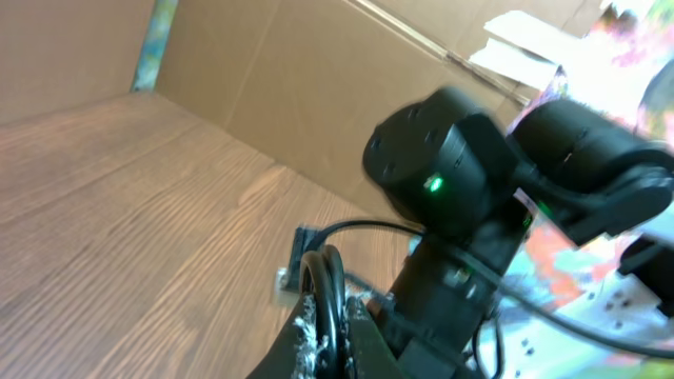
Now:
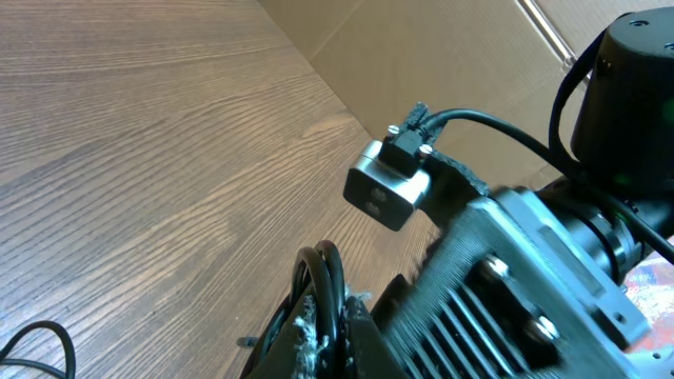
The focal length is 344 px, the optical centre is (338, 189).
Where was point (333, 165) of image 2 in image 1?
[277, 220]
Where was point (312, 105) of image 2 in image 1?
[240, 171]
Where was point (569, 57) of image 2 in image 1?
[443, 55]
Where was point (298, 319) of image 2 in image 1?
on the gripper
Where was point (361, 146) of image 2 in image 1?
[300, 191]
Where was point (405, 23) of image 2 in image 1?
[298, 70]
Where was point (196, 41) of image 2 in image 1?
[103, 155]
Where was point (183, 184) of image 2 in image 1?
[126, 301]
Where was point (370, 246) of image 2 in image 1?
hidden
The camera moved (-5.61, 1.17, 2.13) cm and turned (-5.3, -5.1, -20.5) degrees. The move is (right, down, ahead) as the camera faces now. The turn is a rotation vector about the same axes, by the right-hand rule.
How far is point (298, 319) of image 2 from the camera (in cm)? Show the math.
Match in image 1: it moves with the camera, so can't triangulate
Depth by eye ≈ 7.5 cm
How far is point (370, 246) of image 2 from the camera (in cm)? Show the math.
Match in image 1: hidden, so can't triangulate
Depth by eye ≈ 65.0 cm
